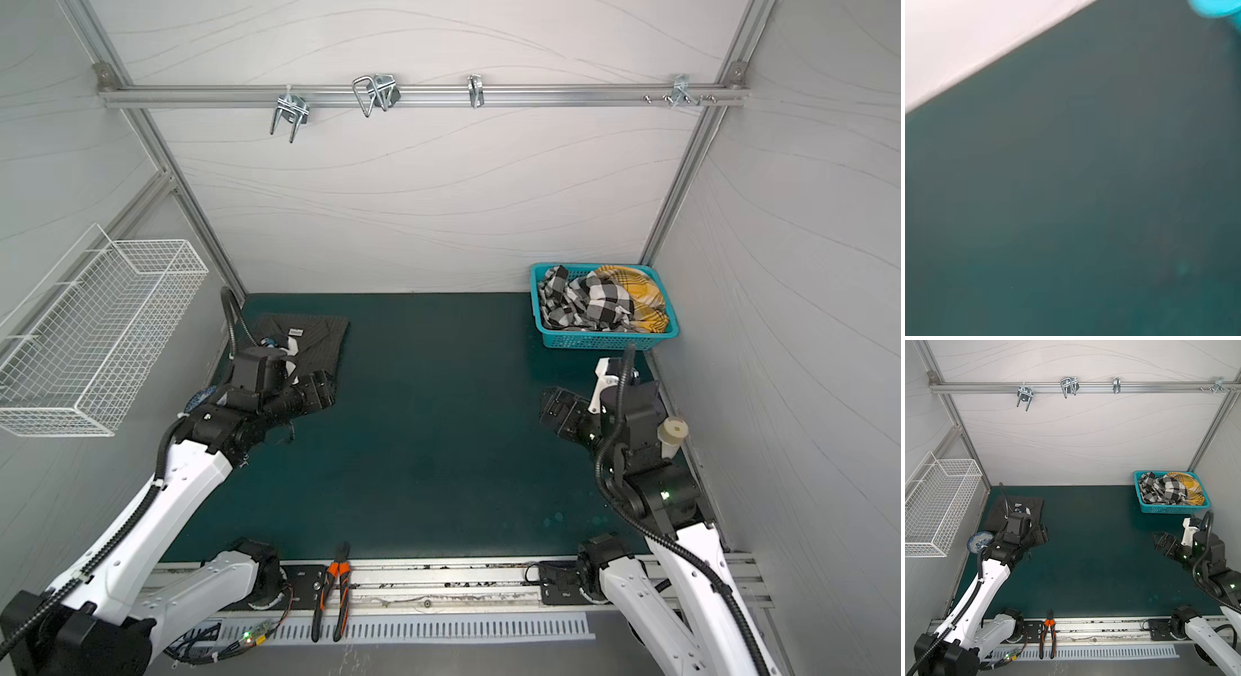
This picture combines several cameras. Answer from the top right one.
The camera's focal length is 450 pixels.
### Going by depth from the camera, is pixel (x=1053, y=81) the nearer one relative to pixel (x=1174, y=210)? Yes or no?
No

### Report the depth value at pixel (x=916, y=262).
Relative to the camera, pixel (x=916, y=262) sits at a depth of 0.561 meters.

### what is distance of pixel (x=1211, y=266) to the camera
The scene depth at pixel (x=1211, y=266) is 0.353 meters.

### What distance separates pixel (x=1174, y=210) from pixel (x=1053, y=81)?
Pixel (x=1174, y=210) and pixel (x=1053, y=81) sit about 0.250 meters from each other.

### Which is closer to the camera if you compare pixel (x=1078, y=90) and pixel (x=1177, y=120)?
Of pixel (x=1078, y=90) and pixel (x=1177, y=120), the shallower in depth is pixel (x=1177, y=120).

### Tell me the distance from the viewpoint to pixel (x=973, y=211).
In this image, the depth of pixel (x=973, y=211) is roughly 0.546 meters.

